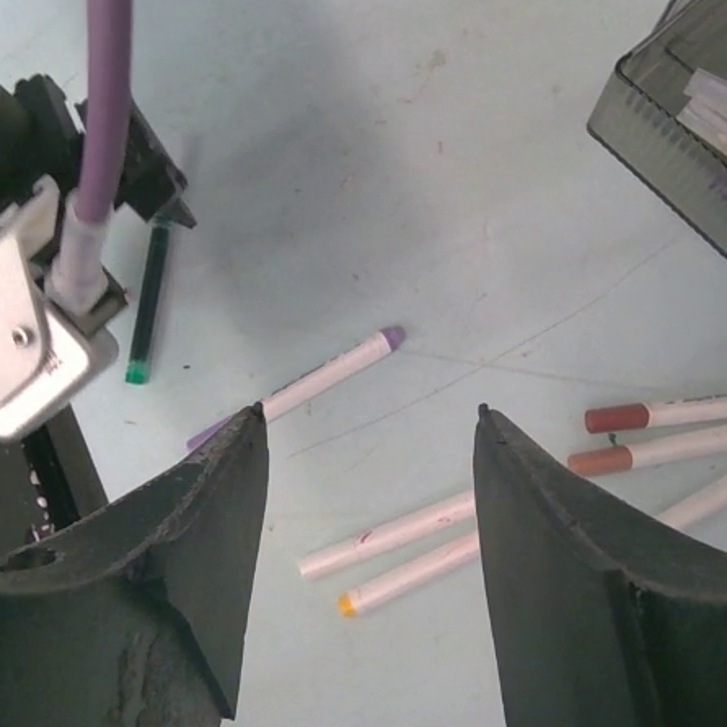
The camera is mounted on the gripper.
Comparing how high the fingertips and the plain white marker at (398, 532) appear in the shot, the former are higher.
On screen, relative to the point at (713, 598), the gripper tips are higher.
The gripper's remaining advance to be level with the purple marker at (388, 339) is 15 centimeters.
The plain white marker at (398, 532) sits 22 centimeters from the gripper's fingertips.
